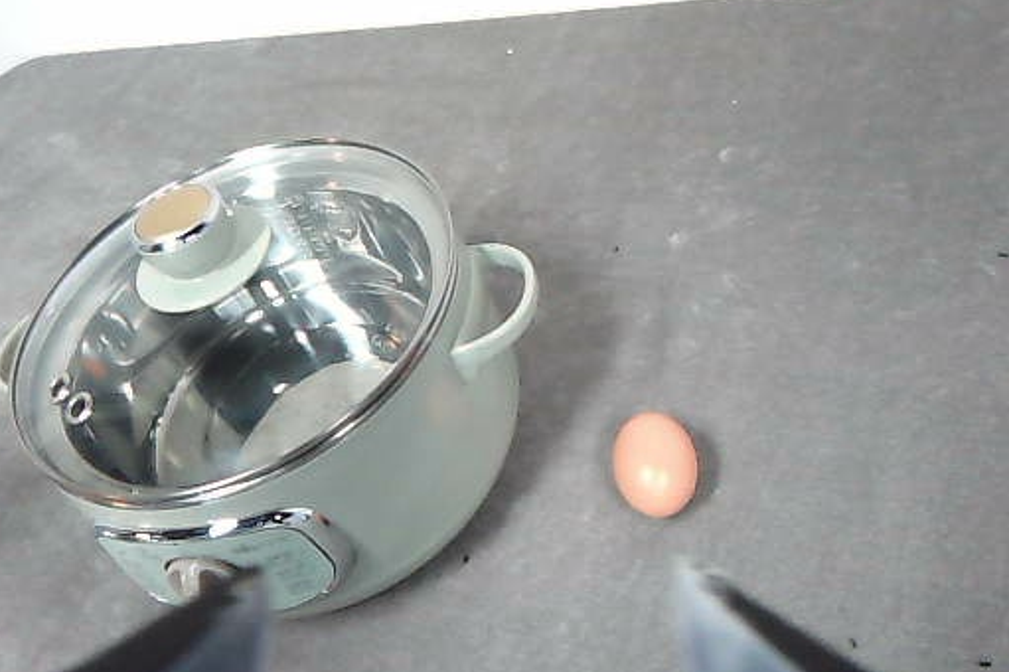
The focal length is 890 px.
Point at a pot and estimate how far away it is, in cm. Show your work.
Position in the image: (425, 445)
Opposite edges: (117, 563), (442, 199)
Apparent size = √((442 − 117)² + (563 − 199)²) = 488 px
True size ≈ 23.8 cm
Distance = focal length × true size / apparent size = 890 × 23.8 / 488 = 43.4 cm
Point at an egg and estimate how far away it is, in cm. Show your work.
Position in the image: (658, 461)
Opposite edges: (656, 412), (656, 516)
Apparent size = 516 − 412 = 104 px
True size ≈ 5.5 cm
Distance = focal length × true size / apparent size = 890 × 5.5 / 104 = 47.1 cm
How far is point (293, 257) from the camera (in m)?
0.518
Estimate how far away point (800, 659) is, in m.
0.102
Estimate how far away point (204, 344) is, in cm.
53.2
